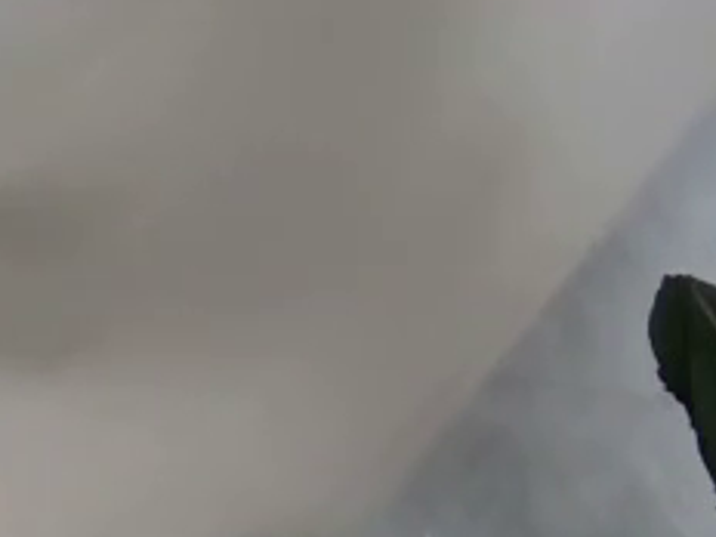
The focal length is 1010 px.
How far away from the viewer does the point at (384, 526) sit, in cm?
64
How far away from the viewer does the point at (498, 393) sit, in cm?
64
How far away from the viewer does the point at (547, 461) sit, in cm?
62
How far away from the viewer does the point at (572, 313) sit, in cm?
64
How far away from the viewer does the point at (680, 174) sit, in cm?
65
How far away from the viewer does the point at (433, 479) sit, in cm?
64
